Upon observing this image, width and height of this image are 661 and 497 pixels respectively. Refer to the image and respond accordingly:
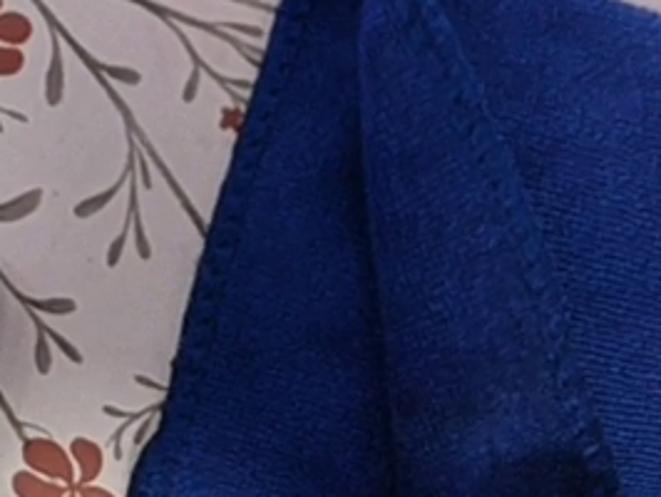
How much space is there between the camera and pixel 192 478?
5.10 inches

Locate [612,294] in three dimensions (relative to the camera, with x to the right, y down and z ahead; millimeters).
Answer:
(45, 7, 131)

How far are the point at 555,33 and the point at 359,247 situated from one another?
0.150 feet

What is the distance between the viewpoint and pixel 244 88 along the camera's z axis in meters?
0.13

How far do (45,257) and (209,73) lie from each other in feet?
0.13

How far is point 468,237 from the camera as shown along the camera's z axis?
11.7 cm

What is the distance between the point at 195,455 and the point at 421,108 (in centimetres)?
6.3

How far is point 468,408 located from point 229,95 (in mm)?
60

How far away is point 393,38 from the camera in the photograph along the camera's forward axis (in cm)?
11.7

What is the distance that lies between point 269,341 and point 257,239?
0.02 metres

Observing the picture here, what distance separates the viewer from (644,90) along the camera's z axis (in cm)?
12.7

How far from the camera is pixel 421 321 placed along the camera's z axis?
12.1cm

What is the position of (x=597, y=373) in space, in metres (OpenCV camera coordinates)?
(0.043, 0.020, 0.131)

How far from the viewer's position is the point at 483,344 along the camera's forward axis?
0.12 meters

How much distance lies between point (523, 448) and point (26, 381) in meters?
0.08

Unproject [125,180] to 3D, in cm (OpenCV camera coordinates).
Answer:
(-3.2, -1.1, 13.1)

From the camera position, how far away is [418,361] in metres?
0.12

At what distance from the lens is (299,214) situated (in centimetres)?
12.8
